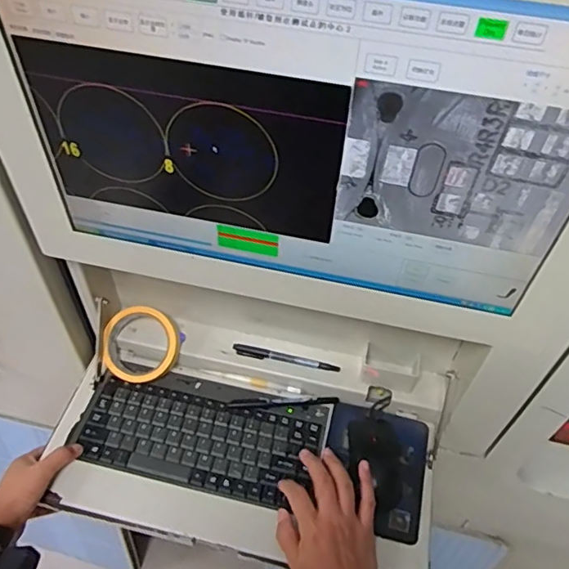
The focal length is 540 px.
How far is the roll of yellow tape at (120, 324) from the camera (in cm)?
70.3
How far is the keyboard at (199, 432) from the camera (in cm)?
66.1
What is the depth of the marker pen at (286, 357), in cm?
69.8
